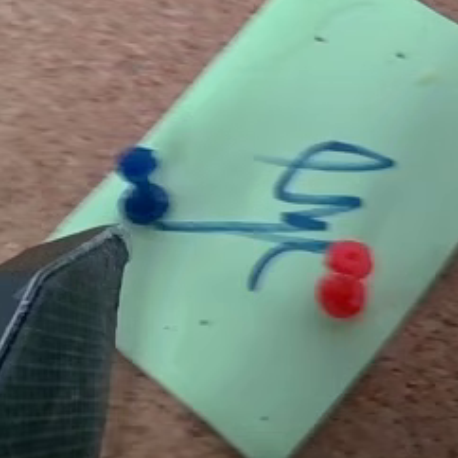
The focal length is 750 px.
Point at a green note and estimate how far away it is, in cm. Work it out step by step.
Pixel: (324, 186)
Edges: (146, 376), (447, 21)
Apparent size = √((447 − 146)² + (376 − 21)²) = 465 px
Physical size ≈ 7.9 cm
Distance from the camera = focal length × physical size ÷ apparent size = 750 × 7.9 ÷ 465 = 12.7 cm
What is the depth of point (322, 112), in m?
0.126
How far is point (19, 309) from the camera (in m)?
0.072
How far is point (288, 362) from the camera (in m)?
0.107
